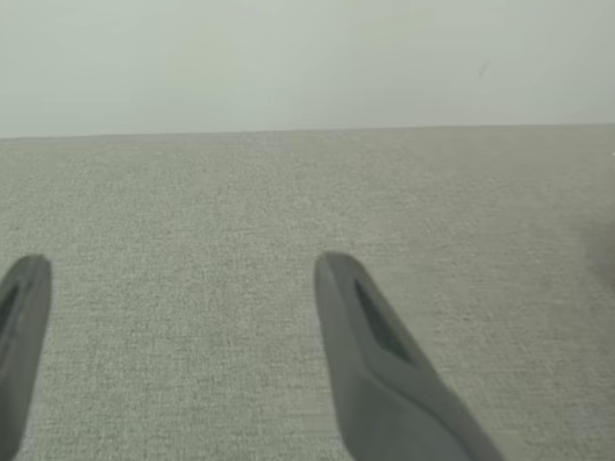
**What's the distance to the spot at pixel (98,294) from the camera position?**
The spot at pixel (98,294) sits about 30.2 centimeters away.

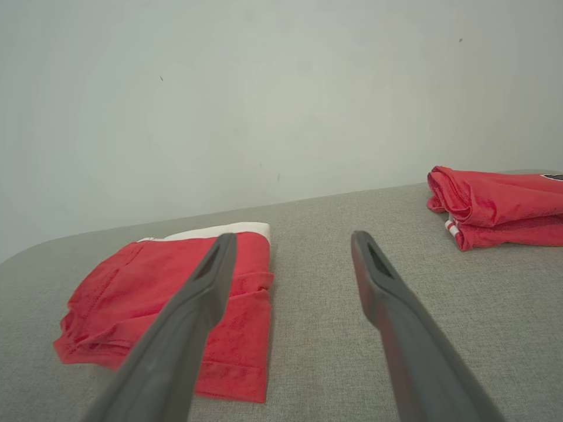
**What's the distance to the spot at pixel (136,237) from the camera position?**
The spot at pixel (136,237) sits about 49.0 centimeters away.

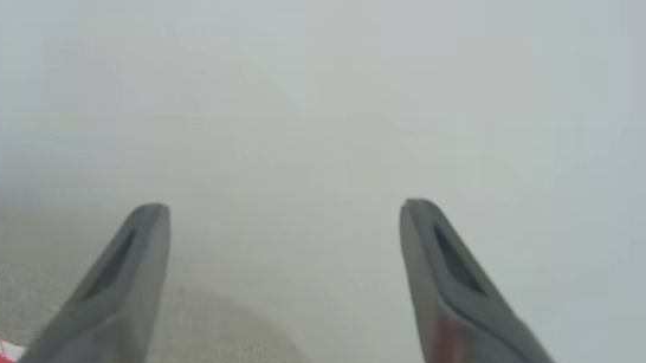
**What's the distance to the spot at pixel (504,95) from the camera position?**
The spot at pixel (504,95) sits about 40.9 centimeters away.

